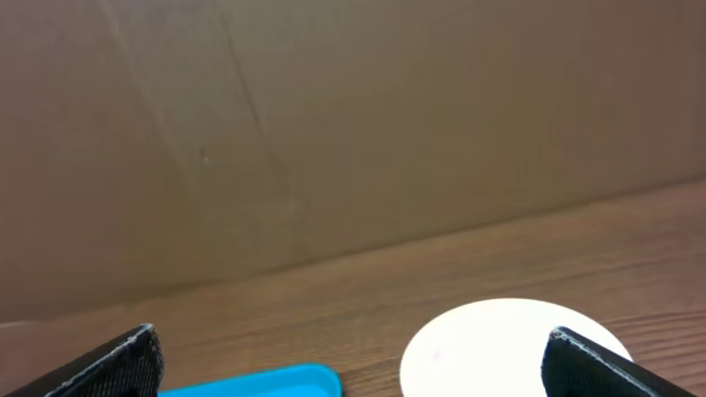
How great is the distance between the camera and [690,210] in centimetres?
51.6

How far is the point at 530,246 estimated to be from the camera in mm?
542

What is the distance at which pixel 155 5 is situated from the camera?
0.536m

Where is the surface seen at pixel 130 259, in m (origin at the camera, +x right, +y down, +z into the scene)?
(-0.398, 0.109, 0.705)

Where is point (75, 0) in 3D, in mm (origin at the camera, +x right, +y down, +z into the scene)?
(-381, -272, 539)

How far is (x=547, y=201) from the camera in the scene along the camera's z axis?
24.09 inches

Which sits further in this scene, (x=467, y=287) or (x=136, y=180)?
(x=136, y=180)

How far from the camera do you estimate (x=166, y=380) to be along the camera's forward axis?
1.616 ft

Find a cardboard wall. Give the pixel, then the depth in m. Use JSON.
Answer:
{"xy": [329, 117], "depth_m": 0.584}

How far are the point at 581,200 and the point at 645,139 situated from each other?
4.67 inches

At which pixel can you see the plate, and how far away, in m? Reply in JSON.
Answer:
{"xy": [500, 357], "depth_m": 0.371}

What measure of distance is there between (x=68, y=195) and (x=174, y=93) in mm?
277

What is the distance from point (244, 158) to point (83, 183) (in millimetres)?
282

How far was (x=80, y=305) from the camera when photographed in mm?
760

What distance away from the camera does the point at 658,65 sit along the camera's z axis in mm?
527

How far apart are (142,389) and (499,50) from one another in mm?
564

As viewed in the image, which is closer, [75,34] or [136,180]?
[75,34]

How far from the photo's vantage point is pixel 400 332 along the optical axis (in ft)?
1.499

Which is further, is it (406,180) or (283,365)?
(406,180)
